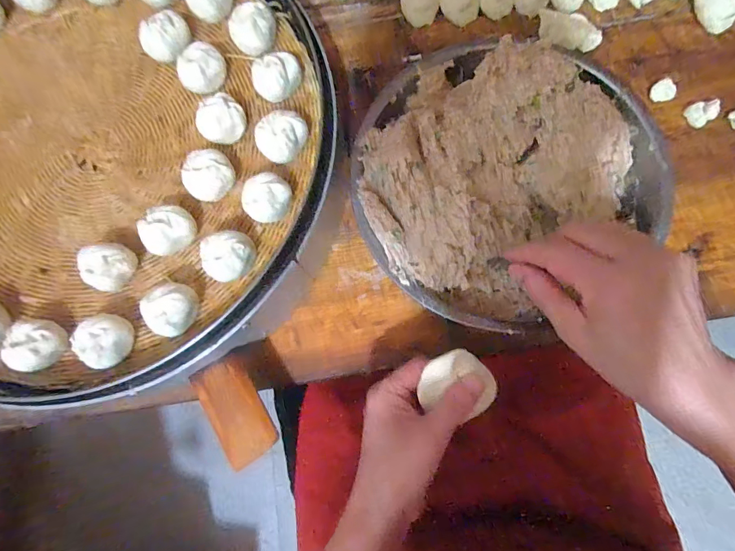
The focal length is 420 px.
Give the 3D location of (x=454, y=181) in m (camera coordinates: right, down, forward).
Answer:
(0.066, -0.072, 0.320)

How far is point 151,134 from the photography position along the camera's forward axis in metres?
0.397

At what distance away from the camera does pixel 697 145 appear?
428 mm

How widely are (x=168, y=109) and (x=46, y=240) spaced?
16.3 cm

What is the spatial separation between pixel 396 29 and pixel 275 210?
291 mm

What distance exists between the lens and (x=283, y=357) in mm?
410

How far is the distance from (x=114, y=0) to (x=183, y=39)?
0.305 feet

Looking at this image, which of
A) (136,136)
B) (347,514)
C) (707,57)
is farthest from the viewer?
(707,57)

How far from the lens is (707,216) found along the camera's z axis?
415 mm

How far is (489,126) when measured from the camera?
1.108 ft

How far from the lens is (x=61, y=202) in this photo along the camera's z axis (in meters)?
0.385

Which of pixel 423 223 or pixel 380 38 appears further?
pixel 380 38

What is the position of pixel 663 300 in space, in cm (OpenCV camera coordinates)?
(16.9, 1.4, 23.9)

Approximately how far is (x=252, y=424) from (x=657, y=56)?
1.817ft

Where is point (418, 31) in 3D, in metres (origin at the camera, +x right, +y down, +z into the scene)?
(0.058, -0.275, 0.472)

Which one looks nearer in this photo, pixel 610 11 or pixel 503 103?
pixel 503 103

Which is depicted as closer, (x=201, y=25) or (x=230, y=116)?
(x=230, y=116)

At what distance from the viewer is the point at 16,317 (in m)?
0.353

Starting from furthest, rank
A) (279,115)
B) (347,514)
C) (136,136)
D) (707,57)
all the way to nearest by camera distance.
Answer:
(707,57), (136,136), (279,115), (347,514)

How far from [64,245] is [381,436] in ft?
1.071

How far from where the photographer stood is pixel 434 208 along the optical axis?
1.051ft

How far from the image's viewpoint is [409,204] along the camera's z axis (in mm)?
324

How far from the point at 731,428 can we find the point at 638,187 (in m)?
0.208
